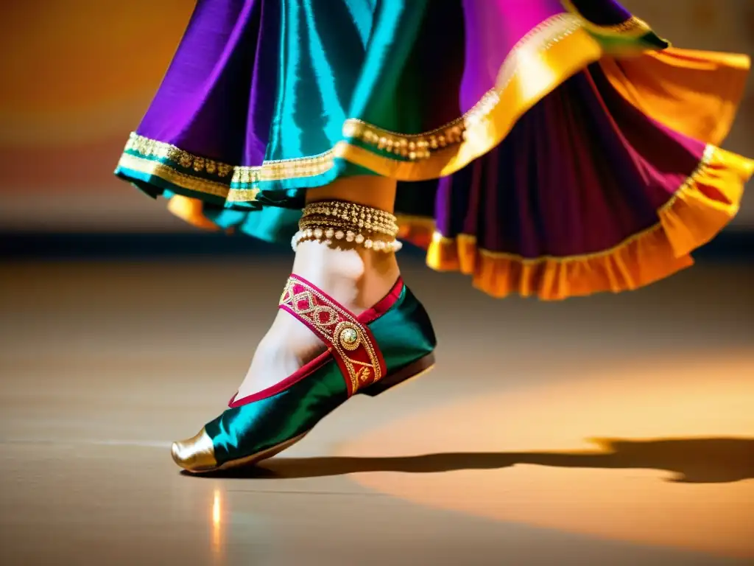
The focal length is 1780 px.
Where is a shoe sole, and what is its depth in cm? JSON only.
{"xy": [370, 391], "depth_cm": 154.9}
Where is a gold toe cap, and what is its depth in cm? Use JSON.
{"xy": [195, 453], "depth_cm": 146.7}
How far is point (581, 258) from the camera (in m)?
1.687
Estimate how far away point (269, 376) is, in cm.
148.9
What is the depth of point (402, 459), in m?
1.534
